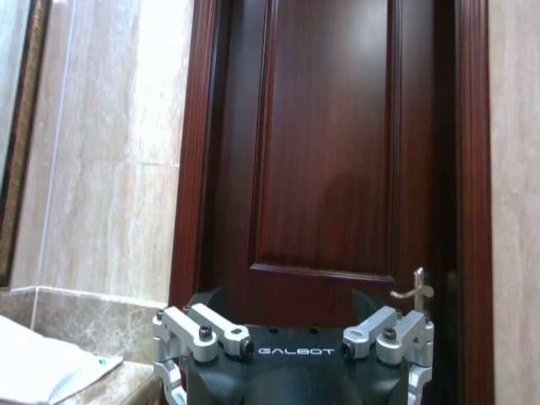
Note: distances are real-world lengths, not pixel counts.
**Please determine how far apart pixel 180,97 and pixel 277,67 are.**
Approx. 31.7cm.

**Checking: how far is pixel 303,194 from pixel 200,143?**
Approx. 32.9cm.

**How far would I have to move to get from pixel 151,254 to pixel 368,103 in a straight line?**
Approx. 74.0cm.

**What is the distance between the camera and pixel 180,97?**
Approx. 81.6cm.

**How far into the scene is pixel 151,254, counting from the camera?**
Approx. 76.8cm.

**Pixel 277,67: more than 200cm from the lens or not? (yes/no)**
No.

